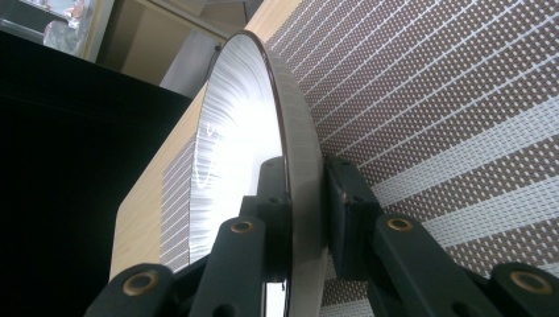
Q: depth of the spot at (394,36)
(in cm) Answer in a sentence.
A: Measured from the camera, the spot at (394,36) is 14.2 centimetres away.
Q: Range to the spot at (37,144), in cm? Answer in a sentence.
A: In camera coordinates, the spot at (37,144) has a depth of 116.2 centimetres.
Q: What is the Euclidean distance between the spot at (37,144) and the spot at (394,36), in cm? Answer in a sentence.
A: Between the spot at (37,144) and the spot at (394,36), the distance is 146.0 centimetres.
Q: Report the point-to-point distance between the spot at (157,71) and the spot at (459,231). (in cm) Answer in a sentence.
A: The spot at (157,71) and the spot at (459,231) sit about 171.5 centimetres from each other.
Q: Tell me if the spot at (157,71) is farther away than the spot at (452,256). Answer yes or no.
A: Yes.
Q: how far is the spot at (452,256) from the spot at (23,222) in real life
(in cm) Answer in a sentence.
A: The estimated distance from the spot at (452,256) to the spot at (23,222) is 148.7 centimetres.
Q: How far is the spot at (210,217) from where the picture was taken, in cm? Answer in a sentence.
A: The depth at the spot at (210,217) is 23.6 centimetres.
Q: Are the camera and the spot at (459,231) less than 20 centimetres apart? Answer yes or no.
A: Yes.
